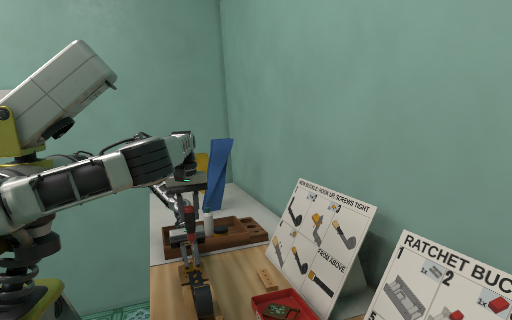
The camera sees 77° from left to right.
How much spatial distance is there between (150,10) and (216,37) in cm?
46.3

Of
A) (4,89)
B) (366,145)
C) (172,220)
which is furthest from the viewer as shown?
(4,89)

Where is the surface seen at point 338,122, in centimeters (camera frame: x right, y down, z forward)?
(25.5, -11.6, 99.7)

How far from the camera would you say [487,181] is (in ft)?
1.863

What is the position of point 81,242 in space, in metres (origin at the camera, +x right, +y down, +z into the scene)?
(-1.175, 0.556, 2.172)

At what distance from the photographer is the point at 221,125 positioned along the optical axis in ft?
7.799

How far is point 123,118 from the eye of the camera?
2165 millimetres

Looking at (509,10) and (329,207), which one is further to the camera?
(329,207)

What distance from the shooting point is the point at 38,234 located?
0.733m

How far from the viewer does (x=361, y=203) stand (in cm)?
81.7

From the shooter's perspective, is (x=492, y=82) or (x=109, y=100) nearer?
(x=492, y=82)

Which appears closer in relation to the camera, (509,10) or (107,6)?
(509,10)

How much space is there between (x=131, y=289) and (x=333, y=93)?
2.067m

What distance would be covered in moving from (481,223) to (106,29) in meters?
2.237

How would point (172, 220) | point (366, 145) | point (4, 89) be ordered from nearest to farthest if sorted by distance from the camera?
point (366, 145), point (172, 220), point (4, 89)

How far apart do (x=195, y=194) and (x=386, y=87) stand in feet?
1.860

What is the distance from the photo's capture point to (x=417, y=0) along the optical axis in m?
0.669

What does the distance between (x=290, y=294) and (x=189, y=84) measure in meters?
1.754

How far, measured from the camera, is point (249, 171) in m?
1.995

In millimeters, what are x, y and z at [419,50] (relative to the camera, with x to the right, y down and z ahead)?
(344, -230, 678)

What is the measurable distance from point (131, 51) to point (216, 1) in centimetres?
68.7

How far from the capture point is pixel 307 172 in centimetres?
123.6

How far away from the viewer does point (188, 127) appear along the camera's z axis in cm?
230.5
